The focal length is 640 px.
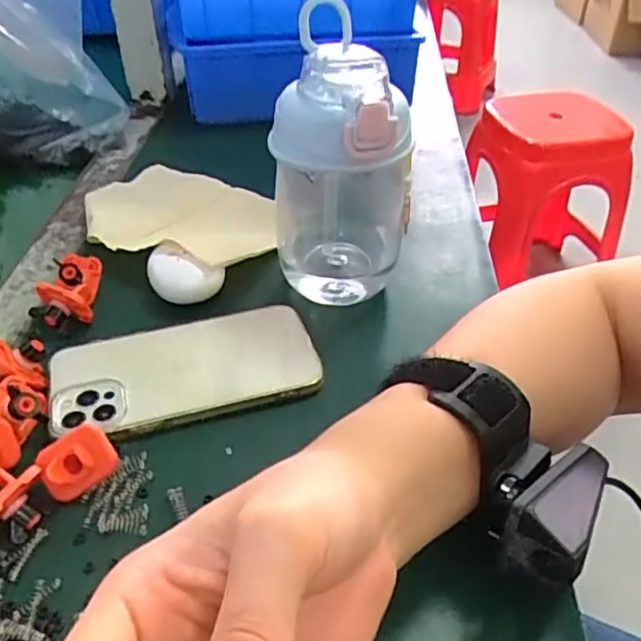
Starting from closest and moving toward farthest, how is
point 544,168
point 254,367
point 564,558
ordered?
1. point 564,558
2. point 254,367
3. point 544,168

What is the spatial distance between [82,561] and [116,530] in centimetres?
1.9

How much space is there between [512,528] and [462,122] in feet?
7.380

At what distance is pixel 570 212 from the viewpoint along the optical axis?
5.522 ft

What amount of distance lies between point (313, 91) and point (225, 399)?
6.70 inches

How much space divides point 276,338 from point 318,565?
0.730 ft

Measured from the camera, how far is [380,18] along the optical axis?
2.106 feet

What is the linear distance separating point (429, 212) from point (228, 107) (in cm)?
23.9

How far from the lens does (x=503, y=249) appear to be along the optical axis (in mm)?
1404

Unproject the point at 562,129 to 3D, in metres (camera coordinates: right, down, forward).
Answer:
(0.506, -0.400, 1.337)

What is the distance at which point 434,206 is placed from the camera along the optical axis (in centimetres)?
51.0

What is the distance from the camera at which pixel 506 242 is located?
1389 mm

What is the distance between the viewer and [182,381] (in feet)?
1.150

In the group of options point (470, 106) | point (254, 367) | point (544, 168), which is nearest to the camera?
point (254, 367)

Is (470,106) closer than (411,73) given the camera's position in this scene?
No

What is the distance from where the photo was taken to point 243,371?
35.5cm

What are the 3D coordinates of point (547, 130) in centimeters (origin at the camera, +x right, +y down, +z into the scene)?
(45.8, -38.3, 129.1)

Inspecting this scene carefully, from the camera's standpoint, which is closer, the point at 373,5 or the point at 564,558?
the point at 564,558

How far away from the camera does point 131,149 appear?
22.75 inches

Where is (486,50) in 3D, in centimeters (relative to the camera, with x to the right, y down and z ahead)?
(62.1, -101.4, 240.0)

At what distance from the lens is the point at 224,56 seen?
1.853ft

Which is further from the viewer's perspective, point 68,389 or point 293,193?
point 293,193
